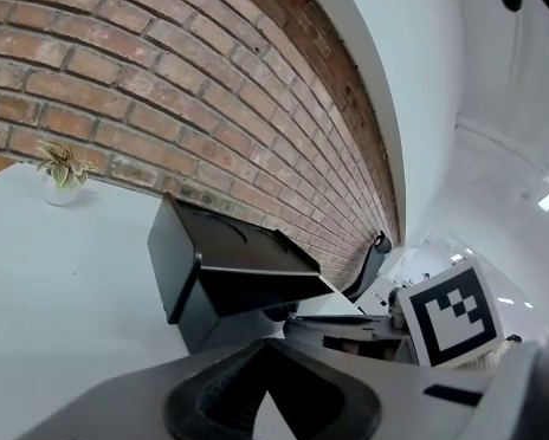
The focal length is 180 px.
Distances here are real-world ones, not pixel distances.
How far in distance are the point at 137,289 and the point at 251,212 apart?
1.511 feet

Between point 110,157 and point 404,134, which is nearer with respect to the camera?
point 110,157

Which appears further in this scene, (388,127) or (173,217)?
(388,127)

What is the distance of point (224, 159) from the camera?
17.79 inches

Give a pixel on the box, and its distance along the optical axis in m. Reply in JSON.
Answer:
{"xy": [219, 267], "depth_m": 0.144}

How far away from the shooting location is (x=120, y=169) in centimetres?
30.5

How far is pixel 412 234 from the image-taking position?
2.46m

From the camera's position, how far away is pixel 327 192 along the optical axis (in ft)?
2.63

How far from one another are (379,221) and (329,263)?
0.68 m

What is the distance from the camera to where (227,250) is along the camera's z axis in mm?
184

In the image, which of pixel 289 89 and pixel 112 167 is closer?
pixel 112 167

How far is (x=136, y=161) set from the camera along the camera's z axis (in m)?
0.32

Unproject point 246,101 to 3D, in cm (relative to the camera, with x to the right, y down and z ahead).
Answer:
(-6.5, -30.1, 41.4)

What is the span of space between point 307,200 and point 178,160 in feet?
1.67

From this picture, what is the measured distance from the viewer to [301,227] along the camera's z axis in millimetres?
808

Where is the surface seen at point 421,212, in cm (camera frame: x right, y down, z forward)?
(200.0, -16.5, 209.6)

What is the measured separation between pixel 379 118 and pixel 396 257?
9.298 feet

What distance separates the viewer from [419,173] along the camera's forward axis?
1.17 metres
